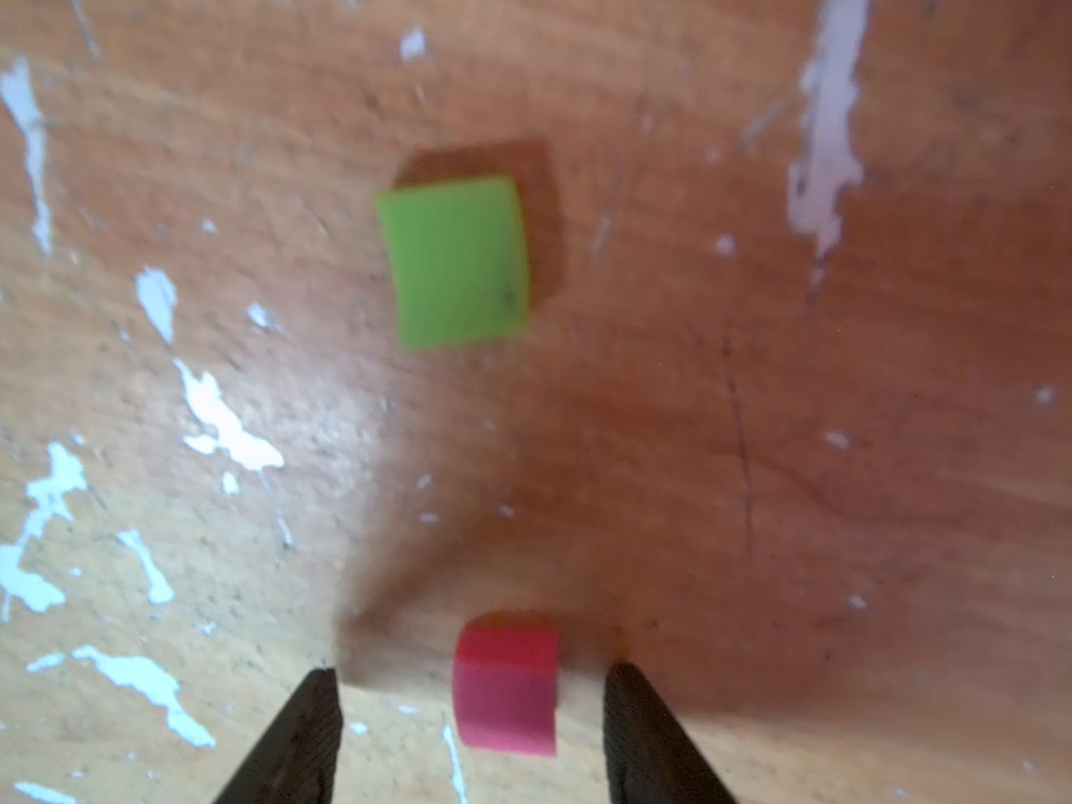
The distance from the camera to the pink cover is 8.9 cm.
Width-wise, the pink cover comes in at 1.7 cm.
